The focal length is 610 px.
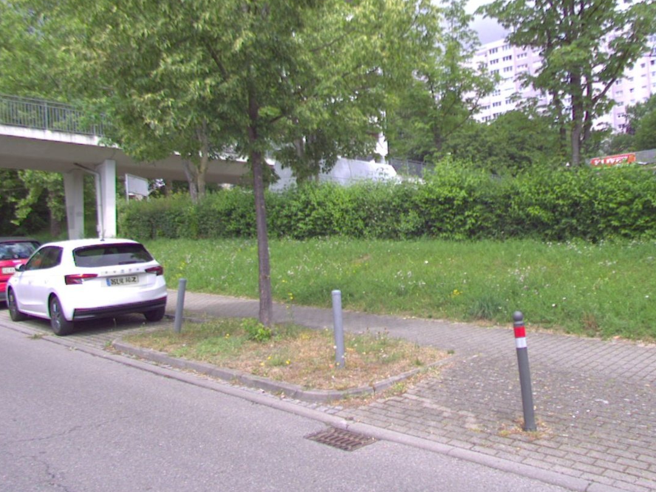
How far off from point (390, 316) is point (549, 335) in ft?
8.81

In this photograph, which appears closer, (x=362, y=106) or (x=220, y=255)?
(x=362, y=106)

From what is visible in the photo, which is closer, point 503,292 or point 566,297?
point 566,297

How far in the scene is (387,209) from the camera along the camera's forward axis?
14.5 meters

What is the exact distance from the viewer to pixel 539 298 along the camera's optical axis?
28.2ft

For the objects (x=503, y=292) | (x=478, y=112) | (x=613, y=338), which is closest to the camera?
(x=613, y=338)

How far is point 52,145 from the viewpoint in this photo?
2622 centimetres

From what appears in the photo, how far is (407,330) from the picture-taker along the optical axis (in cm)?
835

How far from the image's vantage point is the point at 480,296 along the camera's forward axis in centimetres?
912

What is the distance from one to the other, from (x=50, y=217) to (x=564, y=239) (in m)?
39.4

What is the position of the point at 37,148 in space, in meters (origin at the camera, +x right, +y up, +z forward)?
(-11.84, 3.90, 26.14)

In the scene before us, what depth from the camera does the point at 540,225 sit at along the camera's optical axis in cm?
1183

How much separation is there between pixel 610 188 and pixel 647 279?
2712mm

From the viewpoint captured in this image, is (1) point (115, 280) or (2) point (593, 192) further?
(2) point (593, 192)

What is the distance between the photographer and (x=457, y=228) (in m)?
13.3

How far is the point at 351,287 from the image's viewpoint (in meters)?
11.4

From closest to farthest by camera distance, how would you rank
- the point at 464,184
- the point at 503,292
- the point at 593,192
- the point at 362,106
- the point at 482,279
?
1. the point at 362,106
2. the point at 503,292
3. the point at 482,279
4. the point at 593,192
5. the point at 464,184

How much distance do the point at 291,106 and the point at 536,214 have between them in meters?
6.10

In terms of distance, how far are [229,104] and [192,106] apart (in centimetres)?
40

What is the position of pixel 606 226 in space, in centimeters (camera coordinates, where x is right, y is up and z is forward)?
(518, 35, 1083)

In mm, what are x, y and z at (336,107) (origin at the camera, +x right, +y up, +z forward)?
(127, 1797, 8071)

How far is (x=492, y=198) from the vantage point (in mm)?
12566

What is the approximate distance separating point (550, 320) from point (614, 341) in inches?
47.3
